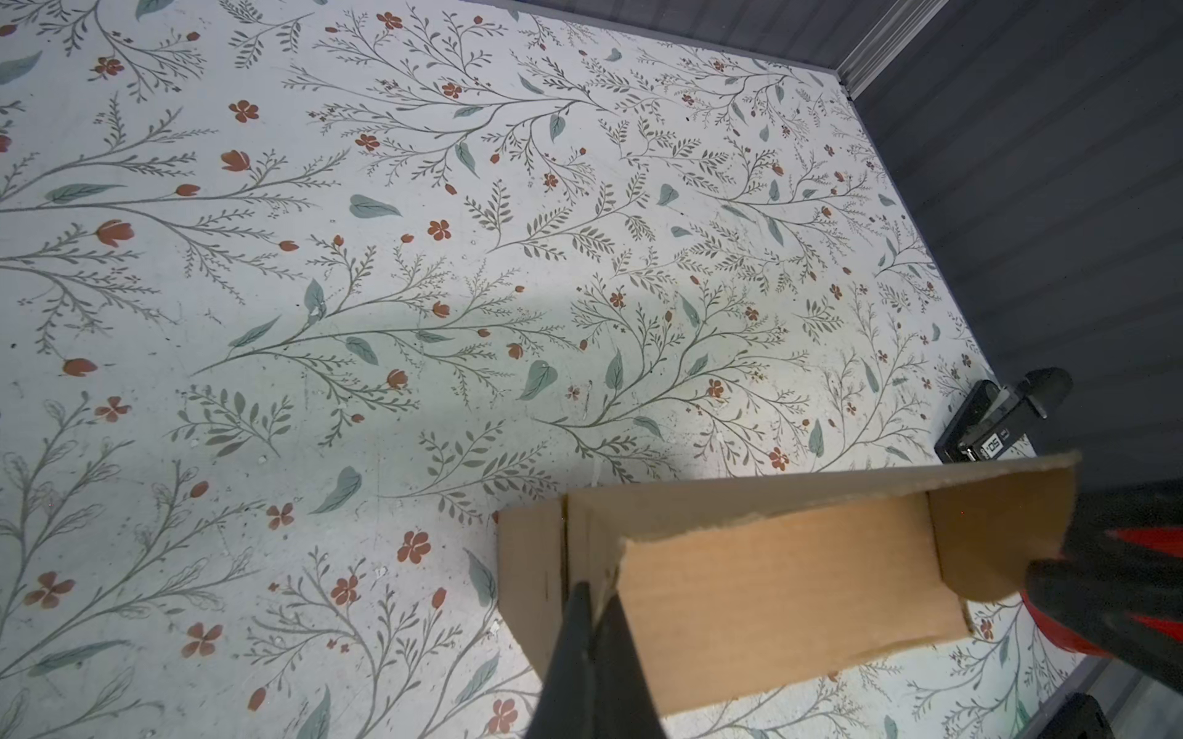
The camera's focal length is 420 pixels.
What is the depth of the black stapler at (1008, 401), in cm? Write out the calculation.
Real span ≈ 14.7 cm
Edge pixels: (939, 457), (1051, 367)
Span in pixels = √((1051 - 939)² + (457 - 367)²) = 144 px
Depth = focal length × real span / span in pixels = 420 × 14.7 / 144 = 42.9 cm
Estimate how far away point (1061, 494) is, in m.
0.122
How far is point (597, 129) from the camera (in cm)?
39.2
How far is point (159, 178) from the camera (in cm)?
24.4
